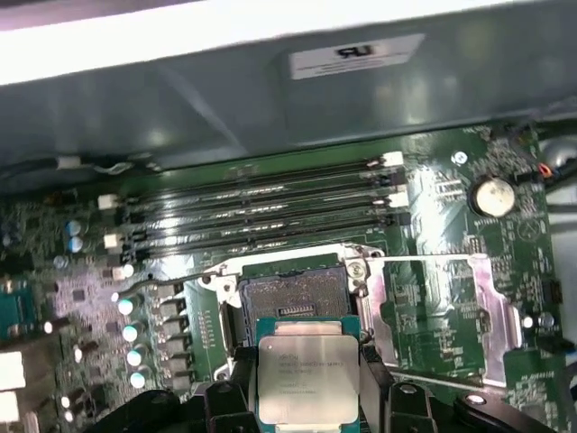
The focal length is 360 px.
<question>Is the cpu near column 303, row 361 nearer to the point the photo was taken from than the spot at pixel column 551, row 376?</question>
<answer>yes</answer>
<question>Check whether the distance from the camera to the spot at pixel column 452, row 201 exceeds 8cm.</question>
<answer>yes</answer>
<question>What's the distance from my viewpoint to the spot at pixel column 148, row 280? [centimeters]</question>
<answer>20.0</answer>
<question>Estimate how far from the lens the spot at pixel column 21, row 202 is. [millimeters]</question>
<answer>202</answer>
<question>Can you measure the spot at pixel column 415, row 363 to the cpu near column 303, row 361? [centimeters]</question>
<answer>8.1</answer>
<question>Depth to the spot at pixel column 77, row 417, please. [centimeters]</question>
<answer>19.7</answer>
